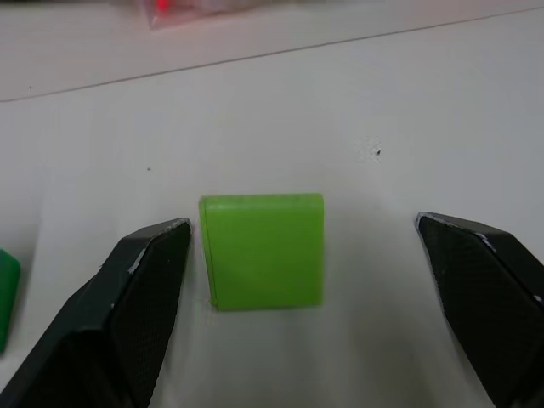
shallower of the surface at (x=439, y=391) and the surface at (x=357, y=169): the surface at (x=439, y=391)
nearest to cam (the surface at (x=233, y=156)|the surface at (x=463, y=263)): the surface at (x=463, y=263)
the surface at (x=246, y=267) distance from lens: 8.7 centimeters
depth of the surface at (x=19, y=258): 9.8 centimeters
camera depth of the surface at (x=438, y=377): 8.0 centimeters
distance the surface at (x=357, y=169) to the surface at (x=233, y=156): 4.3 centimeters
